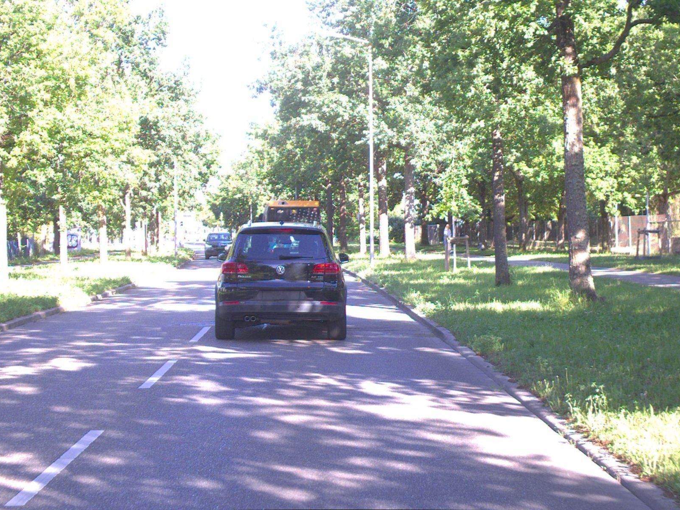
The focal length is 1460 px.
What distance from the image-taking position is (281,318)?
1932cm

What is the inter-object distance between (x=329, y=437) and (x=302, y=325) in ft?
30.1

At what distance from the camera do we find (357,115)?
180 ft

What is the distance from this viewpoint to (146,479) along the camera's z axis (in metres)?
8.94

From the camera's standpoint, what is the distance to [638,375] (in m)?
13.8

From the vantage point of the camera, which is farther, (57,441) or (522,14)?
(522,14)

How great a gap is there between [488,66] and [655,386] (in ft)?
51.1

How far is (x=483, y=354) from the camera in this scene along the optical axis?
17840 millimetres

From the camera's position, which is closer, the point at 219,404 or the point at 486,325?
the point at 219,404

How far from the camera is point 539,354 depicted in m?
15.9

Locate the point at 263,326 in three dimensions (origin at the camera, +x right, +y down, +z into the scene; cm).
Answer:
(-104, 96, 1982)

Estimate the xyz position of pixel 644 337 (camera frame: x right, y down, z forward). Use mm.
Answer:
(3931, 1061, 18822)

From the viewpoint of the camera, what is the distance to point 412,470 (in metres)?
9.43

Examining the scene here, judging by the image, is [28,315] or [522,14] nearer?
[522,14]

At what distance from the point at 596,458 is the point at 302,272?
378 inches

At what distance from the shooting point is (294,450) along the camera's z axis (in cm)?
1017

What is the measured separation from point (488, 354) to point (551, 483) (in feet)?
28.4

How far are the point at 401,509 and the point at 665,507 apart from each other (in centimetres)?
145

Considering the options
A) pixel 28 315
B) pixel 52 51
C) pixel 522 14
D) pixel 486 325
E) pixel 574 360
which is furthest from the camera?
pixel 52 51

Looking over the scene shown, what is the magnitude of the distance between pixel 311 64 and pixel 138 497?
46.3 meters

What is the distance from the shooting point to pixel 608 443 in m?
10.2

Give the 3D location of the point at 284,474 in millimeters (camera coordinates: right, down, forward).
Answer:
(-344, 1362, 9122)

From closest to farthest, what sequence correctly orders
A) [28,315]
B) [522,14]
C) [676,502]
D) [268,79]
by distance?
[676,502], [522,14], [28,315], [268,79]
